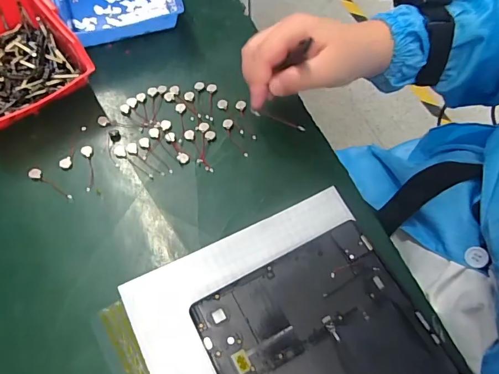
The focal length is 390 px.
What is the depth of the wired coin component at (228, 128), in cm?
37.3
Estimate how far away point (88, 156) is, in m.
0.350
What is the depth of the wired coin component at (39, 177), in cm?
34.1
